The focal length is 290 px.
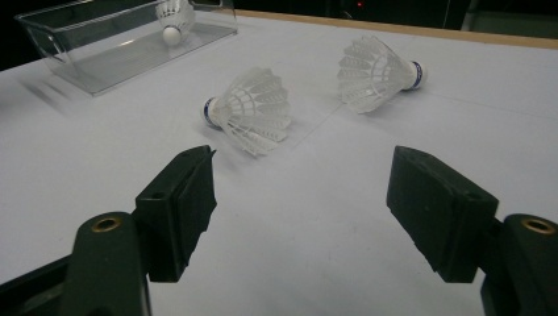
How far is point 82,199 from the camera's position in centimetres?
20.6

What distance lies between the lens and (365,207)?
0.173 meters

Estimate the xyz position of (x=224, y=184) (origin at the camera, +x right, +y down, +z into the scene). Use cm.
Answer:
(-3.8, 1.9, 20.1)

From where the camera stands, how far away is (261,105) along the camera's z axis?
0.709 ft

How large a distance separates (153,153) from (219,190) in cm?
8.1

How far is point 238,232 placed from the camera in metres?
0.169

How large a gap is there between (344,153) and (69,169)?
223 millimetres

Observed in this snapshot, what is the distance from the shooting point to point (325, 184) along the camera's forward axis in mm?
191

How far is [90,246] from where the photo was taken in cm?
6.0

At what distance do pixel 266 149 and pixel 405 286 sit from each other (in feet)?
0.428

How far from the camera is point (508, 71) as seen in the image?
0.278 m

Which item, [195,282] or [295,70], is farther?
[295,70]

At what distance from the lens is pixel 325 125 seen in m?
0.243

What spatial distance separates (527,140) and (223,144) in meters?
0.225

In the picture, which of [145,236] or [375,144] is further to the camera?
[375,144]

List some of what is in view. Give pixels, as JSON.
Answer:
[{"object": "clear plastic box", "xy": [59, 40]}]

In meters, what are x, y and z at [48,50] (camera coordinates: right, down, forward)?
(-0.284, -0.132, 0.350)

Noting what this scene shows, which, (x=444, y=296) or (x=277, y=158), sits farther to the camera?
(x=277, y=158)
